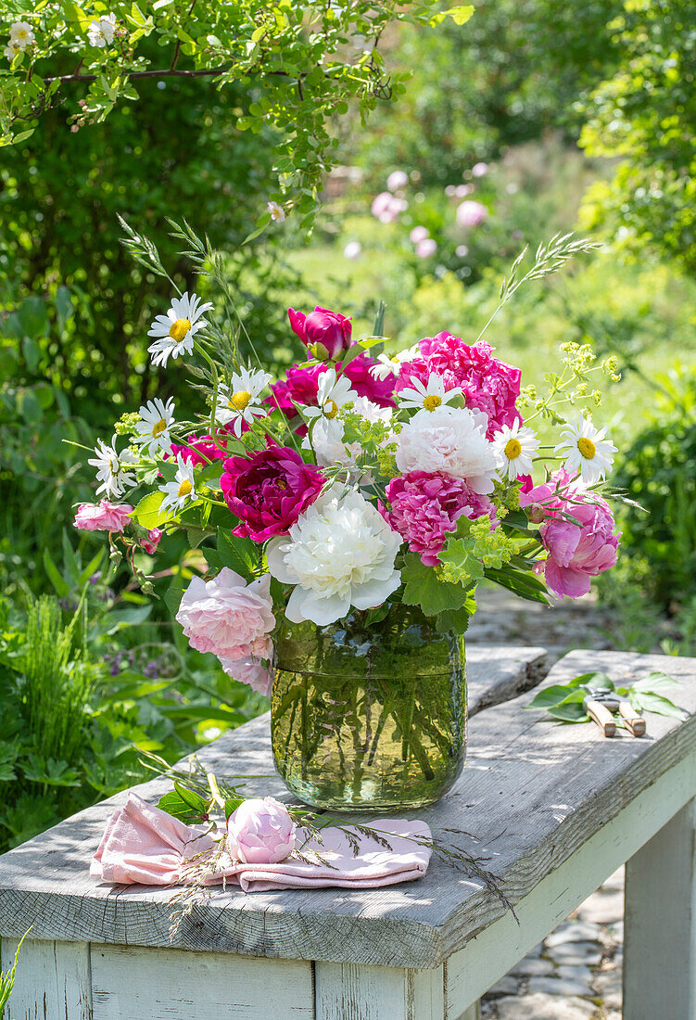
viewer distance to the flower bouquet	1.3 metres
the pink peony at 570,537 depth estimate	1.4 metres
the pink linen napkin observed depth	1.3 metres
depth at the green glass jar	1.4 metres
distance camera to the pale pink rose at 228,615	1.4 metres
the surface at 218,606 distance to camera	1.4 metres
range to the surface at 273,631	1.5 metres
